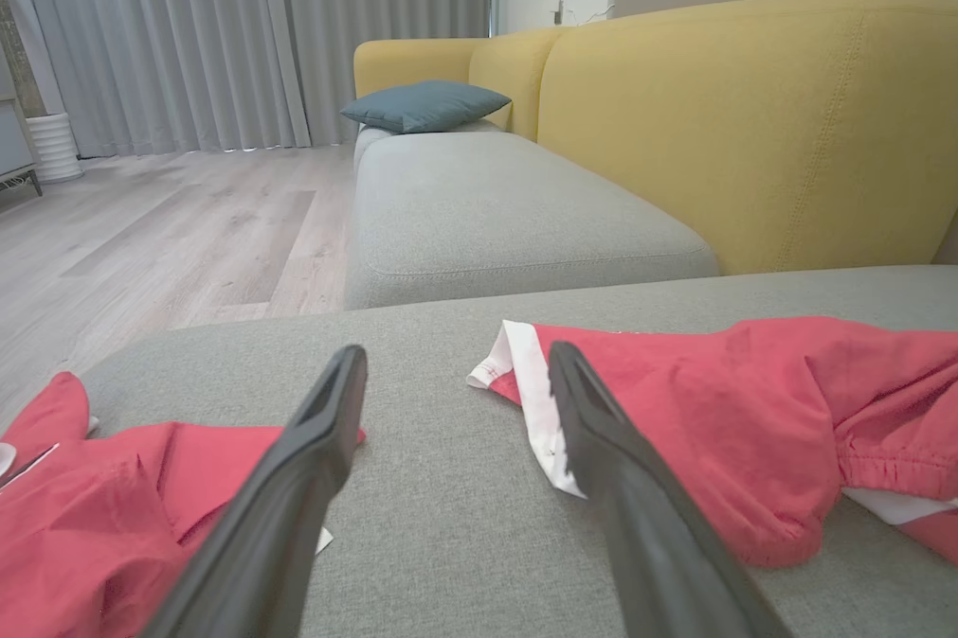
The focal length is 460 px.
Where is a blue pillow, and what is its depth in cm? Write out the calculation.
Pixel: (424, 105)
Edge pixels: (342, 110), (509, 103)
Apparent size = √((509 − 342)² + (110 − 103)²) = 167 px
Physical size ≈ 64.1 cm
Depth = focal length × physical size ÷ apparent size = 460 × 64.1 ÷ 167 = 176.6 cm
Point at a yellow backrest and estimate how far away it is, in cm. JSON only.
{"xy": [778, 117], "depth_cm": 61.9}
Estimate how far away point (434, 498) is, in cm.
25.1
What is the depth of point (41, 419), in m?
0.297
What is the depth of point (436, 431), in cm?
29.4
